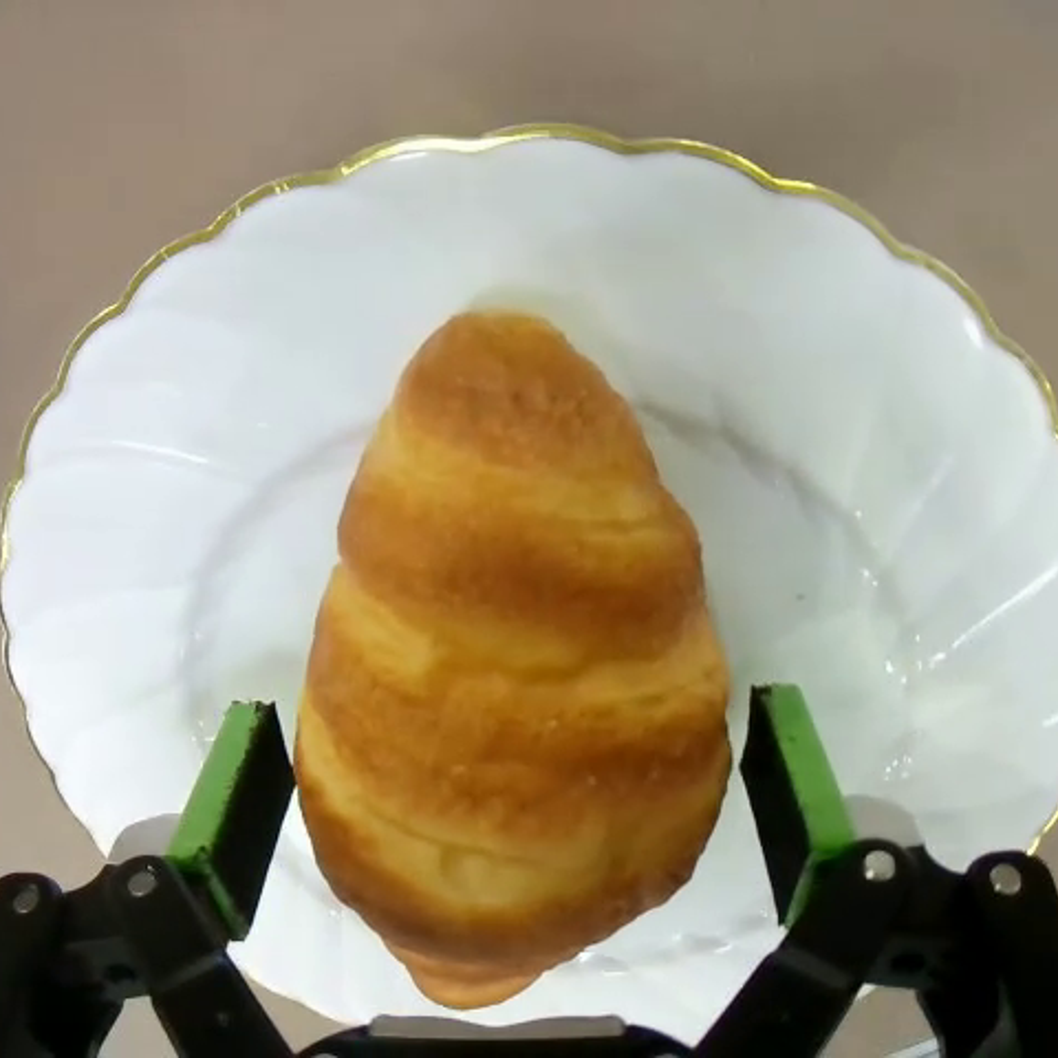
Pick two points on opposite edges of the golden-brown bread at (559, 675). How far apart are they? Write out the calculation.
Actual size ≈ 5.9 cm
Edges: (317, 627), (725, 708)
Apparent size = √((725 - 317)² + (708 - 627)²) = 416 px
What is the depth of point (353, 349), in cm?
11.0
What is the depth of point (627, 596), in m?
0.096
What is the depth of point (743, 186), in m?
0.093
